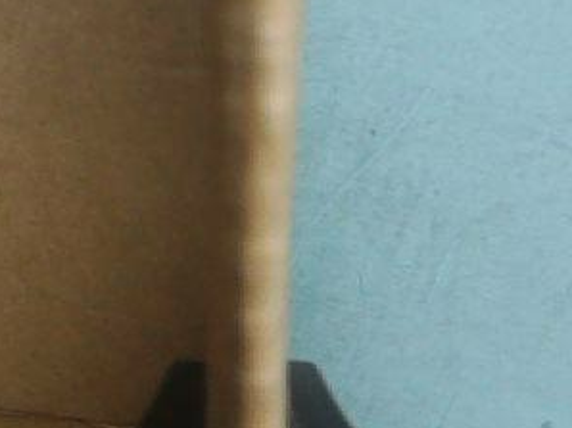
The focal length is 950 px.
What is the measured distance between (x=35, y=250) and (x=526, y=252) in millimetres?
213

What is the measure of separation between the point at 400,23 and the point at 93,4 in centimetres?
20.9

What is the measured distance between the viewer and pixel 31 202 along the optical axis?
17.2 centimetres

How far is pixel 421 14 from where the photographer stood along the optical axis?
353 millimetres

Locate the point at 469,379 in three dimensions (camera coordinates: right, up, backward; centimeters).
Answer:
(6.3, -5.7, -33.4)

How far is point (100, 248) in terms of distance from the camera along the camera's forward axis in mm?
174

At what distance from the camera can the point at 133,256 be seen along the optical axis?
6.87 inches

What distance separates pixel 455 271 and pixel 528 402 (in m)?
0.050

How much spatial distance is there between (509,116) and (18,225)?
8.75 inches

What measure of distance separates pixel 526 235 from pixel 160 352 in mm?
197

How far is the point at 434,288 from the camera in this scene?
338mm

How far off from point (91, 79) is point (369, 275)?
0.620ft

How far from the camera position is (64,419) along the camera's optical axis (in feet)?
0.606

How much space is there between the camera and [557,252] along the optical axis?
343 millimetres

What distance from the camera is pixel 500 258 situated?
1.119 ft

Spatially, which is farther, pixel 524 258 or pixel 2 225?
pixel 524 258

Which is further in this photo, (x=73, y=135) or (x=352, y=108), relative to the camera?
(x=352, y=108)

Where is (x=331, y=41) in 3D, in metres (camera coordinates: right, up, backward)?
(0.017, 0.064, -0.349)

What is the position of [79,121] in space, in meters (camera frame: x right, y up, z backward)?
(-0.037, 0.017, -0.168)

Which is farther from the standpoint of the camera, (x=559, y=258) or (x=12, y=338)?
(x=559, y=258)

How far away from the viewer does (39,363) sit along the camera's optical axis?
0.182 m
